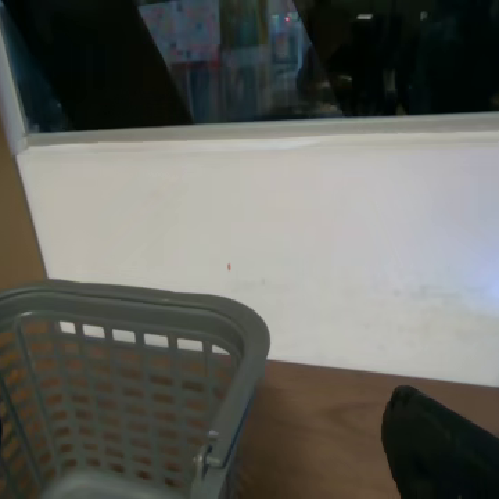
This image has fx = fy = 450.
Looking at this frame, how far are the fingertips from the grey basket @ [121, 368]? Answer: about 14.2 inches
